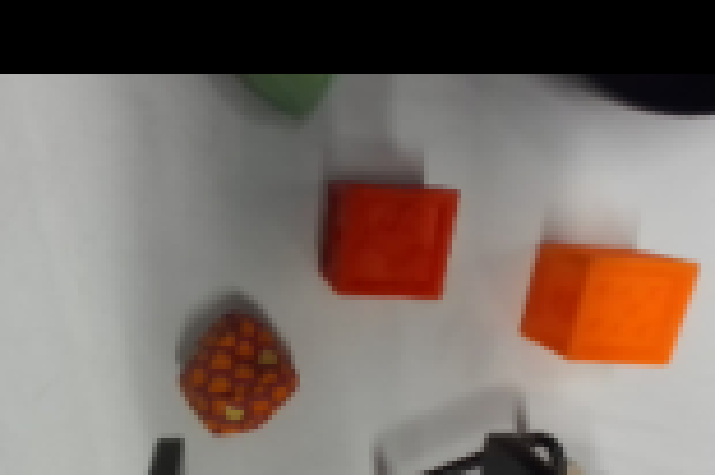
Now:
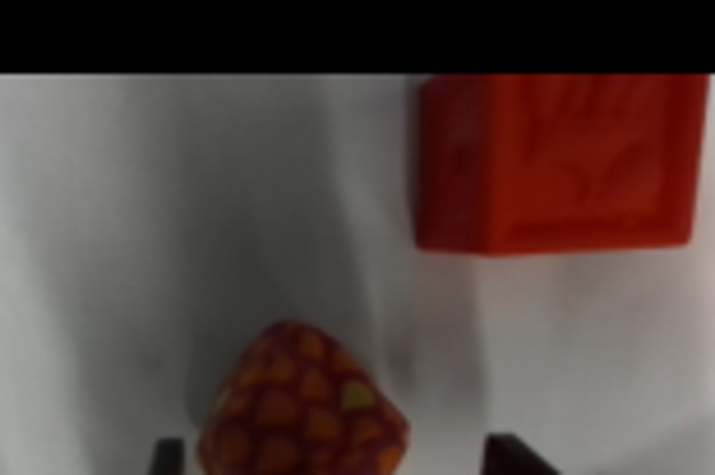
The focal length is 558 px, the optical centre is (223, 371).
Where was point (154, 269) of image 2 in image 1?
[164, 271]
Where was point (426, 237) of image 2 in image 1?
[323, 271]
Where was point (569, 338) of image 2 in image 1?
[407, 336]
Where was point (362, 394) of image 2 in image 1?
[270, 357]
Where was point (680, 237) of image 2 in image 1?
[436, 294]
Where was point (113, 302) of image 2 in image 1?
[138, 287]
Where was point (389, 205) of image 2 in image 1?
[306, 248]
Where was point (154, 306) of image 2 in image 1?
[162, 292]
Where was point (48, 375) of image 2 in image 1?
[96, 326]
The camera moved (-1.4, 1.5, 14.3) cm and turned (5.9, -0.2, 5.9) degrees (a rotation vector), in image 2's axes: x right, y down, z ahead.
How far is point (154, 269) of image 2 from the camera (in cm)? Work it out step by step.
Match in image 1: (164, 271)
Lens distortion: small
Corrected for the turn = (164, 271) rotated by (-5.9, 0.2, -5.9) degrees = (160, 336)
Disparity in y = 336 - 269 = 67 px
Pixels from centre = 336 - 371 = -35 px
Depth = (focal length * move down - pixels from centre * move ahead) / disparity = (558 * 1.5 - (-35) * 14.3) / 67 = (837 - (-500.5)) / 67 = 1337.5 / 67 = 20.0 cm
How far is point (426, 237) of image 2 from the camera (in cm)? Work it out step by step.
Match in image 1: (323, 271)
Lens distortion: small
Corrected for the turn = (323, 271) rotated by (-5.9, 0.2, -5.9) degrees = (316, 320)
Disparity in x = 316 - 426 = -110 px
Pixels from centre = 316 - 223 = 93 px
Depth = (focal length * move right - pixels from centre * move ahead) / disparity = (558 * (-1.4) - 93 * 14.3) / (-110) = (-781.2 - 1329.9) / (-110) = -2111.1 / (-110) = 19.2 cm
